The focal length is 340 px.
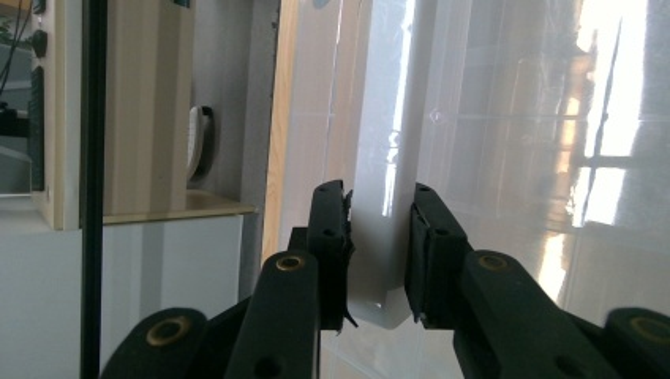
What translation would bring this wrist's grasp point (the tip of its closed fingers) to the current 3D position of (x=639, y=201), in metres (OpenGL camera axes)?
(0.174, 0.000, -0.093)

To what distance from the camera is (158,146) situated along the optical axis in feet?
4.174

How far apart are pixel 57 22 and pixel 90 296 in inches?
32.63

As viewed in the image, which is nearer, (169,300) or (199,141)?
(169,300)

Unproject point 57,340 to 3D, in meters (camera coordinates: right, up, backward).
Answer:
(-0.907, -0.495, -1.110)

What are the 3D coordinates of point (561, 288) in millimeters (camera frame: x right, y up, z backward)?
(156, -69, -235)

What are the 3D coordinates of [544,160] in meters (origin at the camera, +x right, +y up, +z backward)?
(0.147, 0.020, -0.241)

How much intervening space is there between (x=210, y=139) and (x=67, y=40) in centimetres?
87.2

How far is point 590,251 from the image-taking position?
0.223 meters

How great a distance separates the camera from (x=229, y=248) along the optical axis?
1506 mm

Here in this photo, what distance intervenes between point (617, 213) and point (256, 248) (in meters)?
1.499

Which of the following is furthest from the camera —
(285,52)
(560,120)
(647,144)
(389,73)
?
(285,52)

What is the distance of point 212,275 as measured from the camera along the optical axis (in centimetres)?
146.4

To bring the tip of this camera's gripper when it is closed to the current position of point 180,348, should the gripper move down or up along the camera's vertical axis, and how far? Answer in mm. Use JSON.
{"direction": "down", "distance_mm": 20}

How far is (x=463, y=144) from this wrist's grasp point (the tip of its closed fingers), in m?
0.199

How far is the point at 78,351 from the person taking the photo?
1154mm

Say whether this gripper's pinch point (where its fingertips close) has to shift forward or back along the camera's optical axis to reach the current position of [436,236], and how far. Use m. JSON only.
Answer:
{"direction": "back", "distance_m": 0.032}

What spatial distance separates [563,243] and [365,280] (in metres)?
0.199

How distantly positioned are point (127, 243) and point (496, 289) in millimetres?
1392

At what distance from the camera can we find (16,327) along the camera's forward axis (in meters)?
1.036

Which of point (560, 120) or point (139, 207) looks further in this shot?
point (139, 207)

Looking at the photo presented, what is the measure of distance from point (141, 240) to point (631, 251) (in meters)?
1.373

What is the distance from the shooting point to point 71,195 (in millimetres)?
1082

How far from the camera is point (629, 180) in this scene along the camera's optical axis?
0.684 ft

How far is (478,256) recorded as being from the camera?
0.080 meters

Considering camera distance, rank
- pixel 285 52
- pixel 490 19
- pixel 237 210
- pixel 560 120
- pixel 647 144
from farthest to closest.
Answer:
pixel 237 210 → pixel 285 52 → pixel 490 19 → pixel 560 120 → pixel 647 144

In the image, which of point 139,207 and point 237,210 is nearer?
point 139,207
